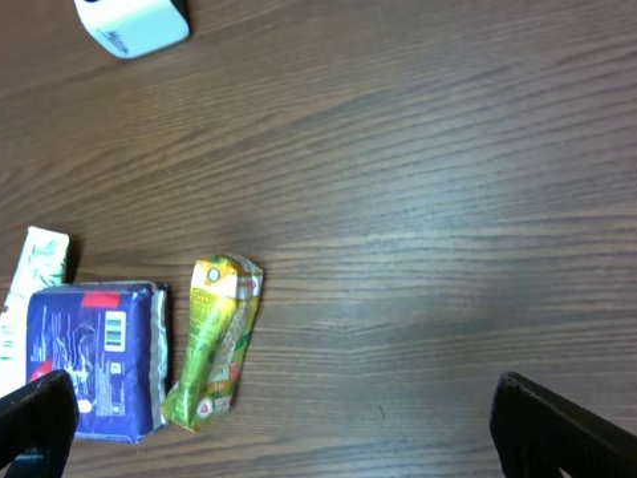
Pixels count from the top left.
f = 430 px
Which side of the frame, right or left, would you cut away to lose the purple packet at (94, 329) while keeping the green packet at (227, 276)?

left

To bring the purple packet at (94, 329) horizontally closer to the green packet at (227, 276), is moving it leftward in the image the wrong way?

yes

